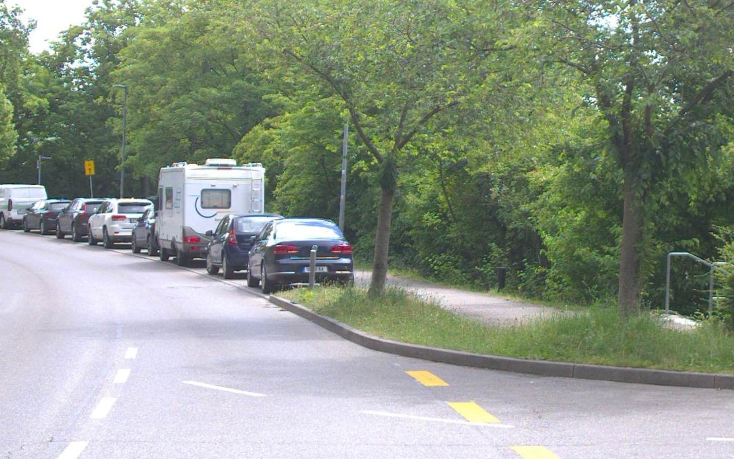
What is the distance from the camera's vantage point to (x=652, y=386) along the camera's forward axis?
17.2m

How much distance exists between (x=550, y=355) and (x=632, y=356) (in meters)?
0.96

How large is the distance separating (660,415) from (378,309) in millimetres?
11391

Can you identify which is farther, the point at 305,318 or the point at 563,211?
the point at 563,211

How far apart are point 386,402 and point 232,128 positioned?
2321 inches

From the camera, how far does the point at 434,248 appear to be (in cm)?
4502

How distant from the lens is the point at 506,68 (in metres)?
20.5

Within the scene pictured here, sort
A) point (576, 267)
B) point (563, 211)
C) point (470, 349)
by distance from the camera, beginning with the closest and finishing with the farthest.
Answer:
point (470, 349) < point (576, 267) < point (563, 211)

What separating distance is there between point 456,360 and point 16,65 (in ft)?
80.8

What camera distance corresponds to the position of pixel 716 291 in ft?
92.0

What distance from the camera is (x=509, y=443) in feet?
41.9

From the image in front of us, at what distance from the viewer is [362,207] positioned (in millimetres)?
52778

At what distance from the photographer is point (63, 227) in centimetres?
7344

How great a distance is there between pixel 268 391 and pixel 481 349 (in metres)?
3.81

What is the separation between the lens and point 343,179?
55.9 m

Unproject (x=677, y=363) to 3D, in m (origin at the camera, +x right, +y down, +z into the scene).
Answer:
(3.08, 1.32, 17.52)

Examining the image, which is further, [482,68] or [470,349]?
[482,68]

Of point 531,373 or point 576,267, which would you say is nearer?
point 531,373

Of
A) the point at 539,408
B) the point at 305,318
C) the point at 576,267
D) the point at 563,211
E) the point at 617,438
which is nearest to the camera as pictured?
the point at 617,438

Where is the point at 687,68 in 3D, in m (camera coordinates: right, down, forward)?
(3.05, -1.52, 16.75)

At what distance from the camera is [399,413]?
1462 centimetres

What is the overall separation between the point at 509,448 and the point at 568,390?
4278 mm

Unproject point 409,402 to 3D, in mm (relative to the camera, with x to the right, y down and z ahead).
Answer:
(373, 1510, 15549)
